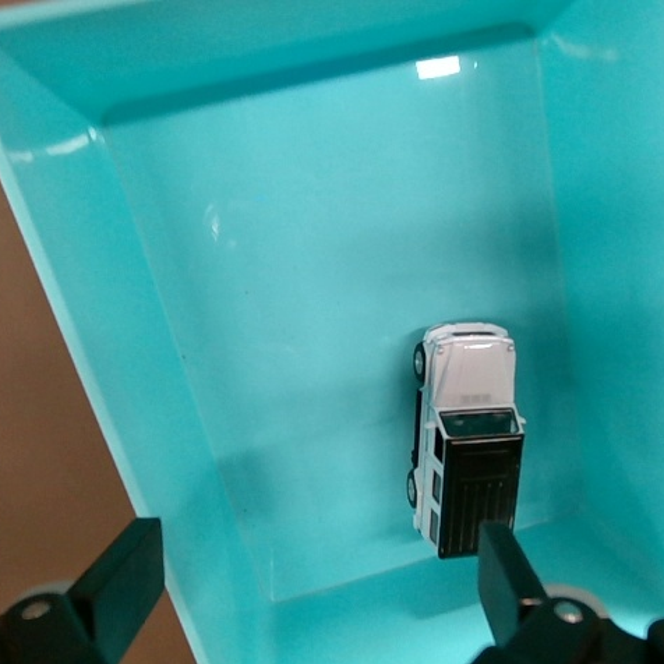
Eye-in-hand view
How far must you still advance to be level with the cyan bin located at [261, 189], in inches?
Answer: Still 4.8 inches.
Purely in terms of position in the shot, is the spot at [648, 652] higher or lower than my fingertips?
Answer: The spot at [648, 652] is lower in the shot.
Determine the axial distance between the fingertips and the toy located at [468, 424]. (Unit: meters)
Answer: 0.114 meters along the approach axis.
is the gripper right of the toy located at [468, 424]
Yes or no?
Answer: No
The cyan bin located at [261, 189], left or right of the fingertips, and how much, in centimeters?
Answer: Roughly 3.8 centimeters left.
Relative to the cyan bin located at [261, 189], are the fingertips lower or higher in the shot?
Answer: The fingertips are lower in the shot.
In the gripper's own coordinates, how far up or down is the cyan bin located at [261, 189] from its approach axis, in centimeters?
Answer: It's 12.1 centimeters up in the gripper's frame.
